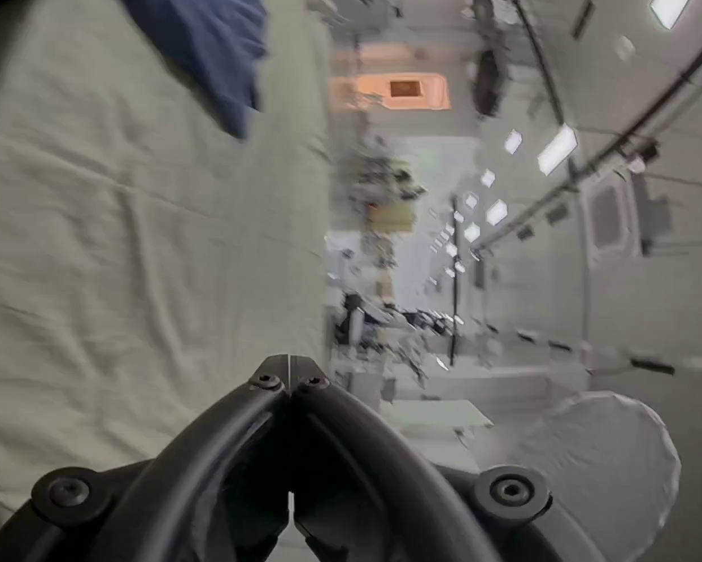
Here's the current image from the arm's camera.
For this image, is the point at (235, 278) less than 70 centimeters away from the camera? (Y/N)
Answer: Y
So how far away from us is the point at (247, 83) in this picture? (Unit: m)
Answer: 0.396 meters
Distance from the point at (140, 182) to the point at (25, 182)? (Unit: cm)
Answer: 12.7 centimeters
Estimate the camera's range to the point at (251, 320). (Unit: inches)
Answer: 23.0 inches
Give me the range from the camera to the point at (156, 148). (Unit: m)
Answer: 0.267 meters
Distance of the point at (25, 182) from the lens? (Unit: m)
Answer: 0.135 meters
